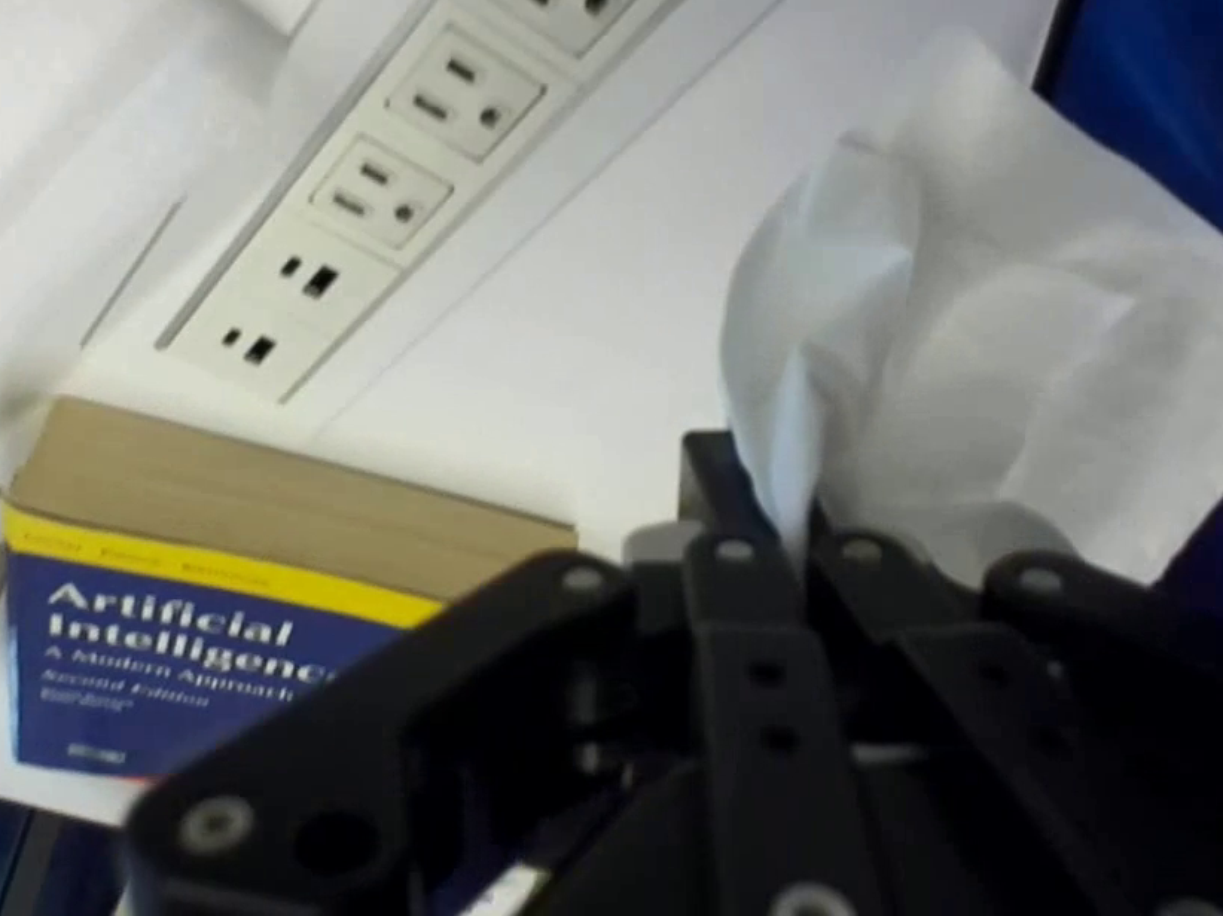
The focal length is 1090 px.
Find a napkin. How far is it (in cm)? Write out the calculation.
Pixel: (1003, 351)
Endpoints: (778, 201), (1184, 544)
Size in the image = √((1184 - 778)² + (544 - 201)²) = 531 px
Physical size ≈ 8.0 cm
Distance from the camera = focal length × physical size / size in the image = 1090 × 8.0 / 531 = 16.4 cm
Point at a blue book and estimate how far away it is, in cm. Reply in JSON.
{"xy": [170, 677], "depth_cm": 41.2}
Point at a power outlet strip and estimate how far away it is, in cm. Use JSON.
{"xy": [436, 127], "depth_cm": 26.2}
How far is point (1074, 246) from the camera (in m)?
0.159
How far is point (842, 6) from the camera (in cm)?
23.4
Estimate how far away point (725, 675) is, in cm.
9.7
